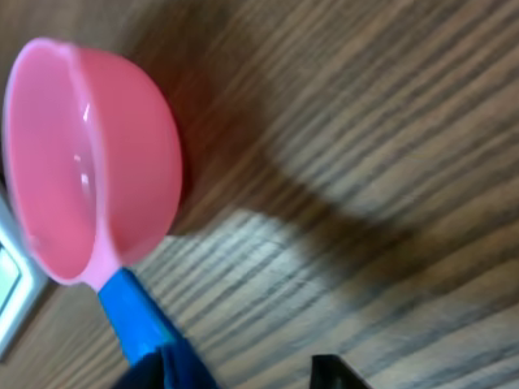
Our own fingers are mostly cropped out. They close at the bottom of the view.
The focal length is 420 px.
which direction should the robot hand go, and how much, to face the pink scoop seen at (104,109) straight on
In m, please.
=> To aim the arm at the pink scoop seen at (104,109), jog it 0.036 meters to the left and 0.051 meters up.
How far in front of the tool tip does the pink scoop seen at (104,109) sit along the gripper's pointing direction, ignoring sideways offset? In m, please.
=> The fingertips would come level with the pink scoop seen at (104,109) after a forward move of 0.040 meters.
